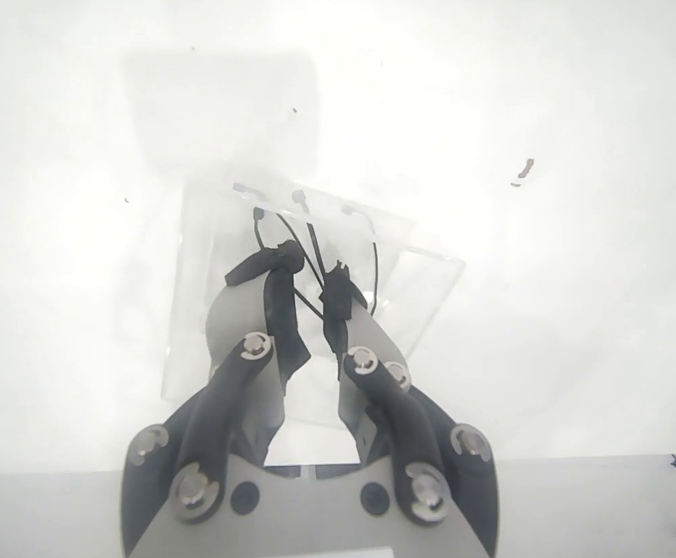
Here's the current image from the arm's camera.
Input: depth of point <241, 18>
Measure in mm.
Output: Roughly 100mm.
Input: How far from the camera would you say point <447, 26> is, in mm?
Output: That's 110mm.
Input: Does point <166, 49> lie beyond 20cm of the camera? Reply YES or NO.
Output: NO.
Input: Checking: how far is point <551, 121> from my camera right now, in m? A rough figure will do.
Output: Point <551, 121> sits about 0.13m away.
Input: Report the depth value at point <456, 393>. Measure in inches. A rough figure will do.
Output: Point <456, 393> sits about 8in away.
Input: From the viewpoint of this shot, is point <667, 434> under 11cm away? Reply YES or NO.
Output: NO.
